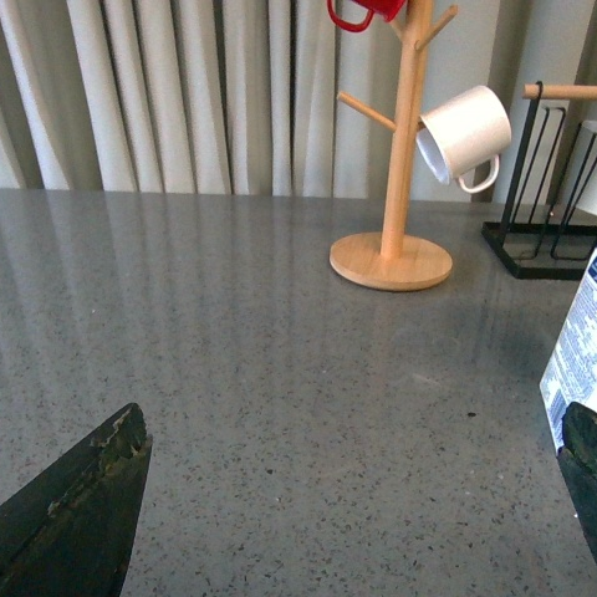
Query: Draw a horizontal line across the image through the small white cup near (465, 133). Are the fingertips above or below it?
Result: The fingertips appear below the small white cup near (465, 133) in the image.
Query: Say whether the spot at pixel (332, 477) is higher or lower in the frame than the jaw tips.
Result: The spot at pixel (332, 477) is lower in the frame.
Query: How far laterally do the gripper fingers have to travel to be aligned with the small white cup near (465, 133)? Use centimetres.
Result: Roughly 13.8 centimetres right.
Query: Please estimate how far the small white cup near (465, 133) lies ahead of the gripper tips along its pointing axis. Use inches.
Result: About 15.0 inches.
